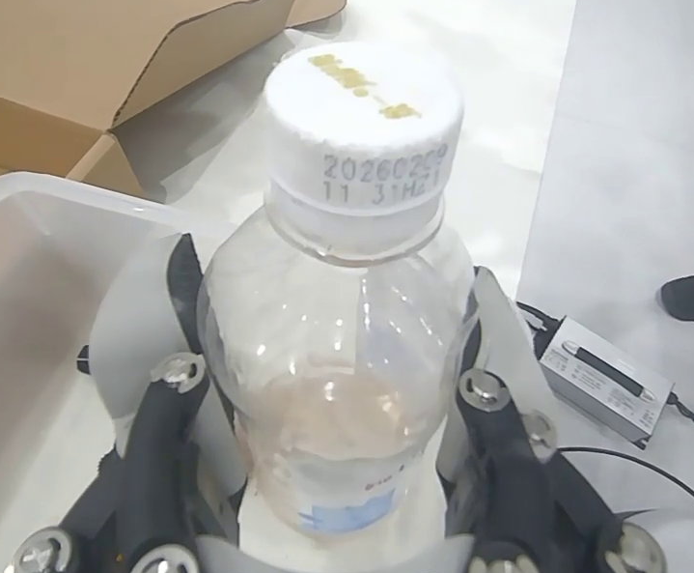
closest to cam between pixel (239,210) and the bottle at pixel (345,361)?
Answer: bottle at pixel (345,361)
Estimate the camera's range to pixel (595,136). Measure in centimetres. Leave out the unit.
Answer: 133.9
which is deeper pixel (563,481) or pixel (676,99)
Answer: pixel (676,99)
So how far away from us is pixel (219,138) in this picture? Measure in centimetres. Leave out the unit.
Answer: 30.4
